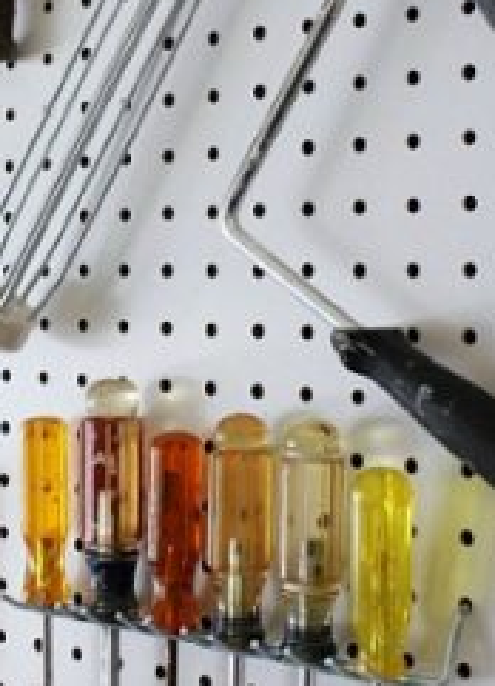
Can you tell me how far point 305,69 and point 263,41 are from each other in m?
0.07

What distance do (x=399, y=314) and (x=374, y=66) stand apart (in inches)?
5.0

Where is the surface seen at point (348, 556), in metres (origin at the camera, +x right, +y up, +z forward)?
(0.05, -0.11, 0.75)

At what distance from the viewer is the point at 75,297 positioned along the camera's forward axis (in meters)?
0.87

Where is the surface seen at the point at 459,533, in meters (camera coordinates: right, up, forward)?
(0.10, -0.09, 0.73)

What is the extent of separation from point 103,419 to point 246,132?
18 cm

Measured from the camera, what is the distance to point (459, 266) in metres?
0.73

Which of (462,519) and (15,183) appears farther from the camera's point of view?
(15,183)

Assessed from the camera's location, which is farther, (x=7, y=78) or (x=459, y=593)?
(x=7, y=78)

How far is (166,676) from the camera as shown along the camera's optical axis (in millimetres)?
828

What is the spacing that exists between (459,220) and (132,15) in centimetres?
24

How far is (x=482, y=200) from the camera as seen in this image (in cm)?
72

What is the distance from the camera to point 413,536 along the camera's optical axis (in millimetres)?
744

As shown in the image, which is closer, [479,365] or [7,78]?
[479,365]

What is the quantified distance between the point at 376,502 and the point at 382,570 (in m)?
0.03

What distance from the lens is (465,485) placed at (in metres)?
0.73

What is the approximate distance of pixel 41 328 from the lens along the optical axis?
887 millimetres

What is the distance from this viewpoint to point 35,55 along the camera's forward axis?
881 mm

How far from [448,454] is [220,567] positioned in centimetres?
13

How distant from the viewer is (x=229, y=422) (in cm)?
77

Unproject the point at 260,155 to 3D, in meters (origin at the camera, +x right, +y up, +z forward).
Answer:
(0.01, 0.10, 0.75)
